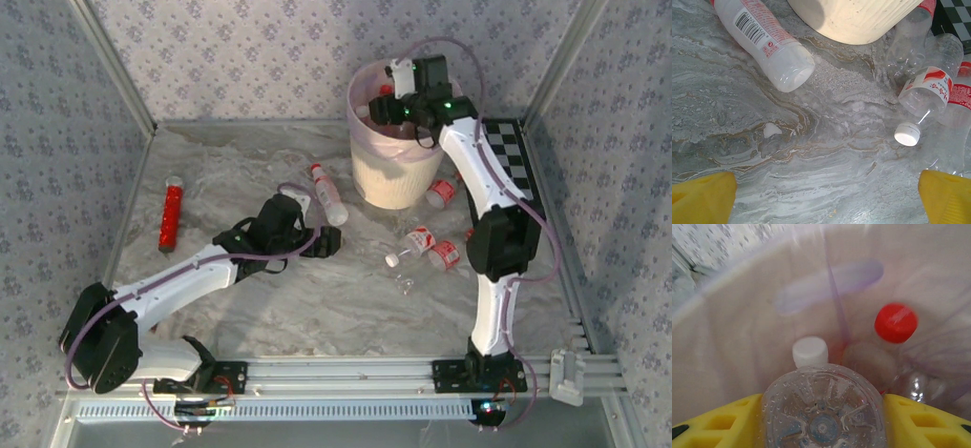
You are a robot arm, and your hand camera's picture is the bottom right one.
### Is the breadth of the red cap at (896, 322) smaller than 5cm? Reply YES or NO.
YES

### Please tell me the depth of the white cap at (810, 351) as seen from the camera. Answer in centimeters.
16.2cm

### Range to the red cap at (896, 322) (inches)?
5.2in

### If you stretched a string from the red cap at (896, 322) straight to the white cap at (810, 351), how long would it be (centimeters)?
7.5cm

